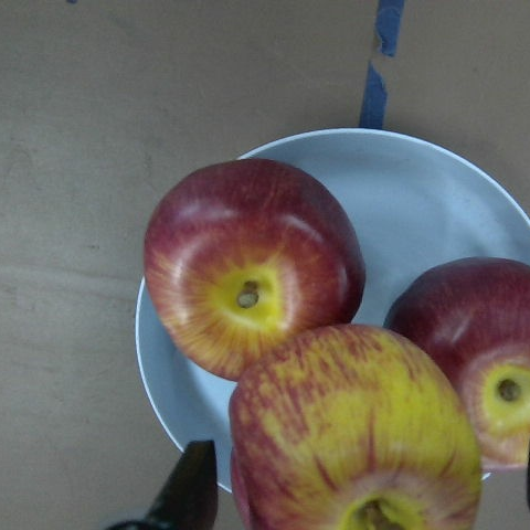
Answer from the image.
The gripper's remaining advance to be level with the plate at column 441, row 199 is 6.2 cm.
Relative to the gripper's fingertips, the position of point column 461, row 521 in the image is lower.
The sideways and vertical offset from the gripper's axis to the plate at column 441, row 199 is 3.4 cm right and 8.1 cm up.
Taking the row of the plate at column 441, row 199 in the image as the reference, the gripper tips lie below it.
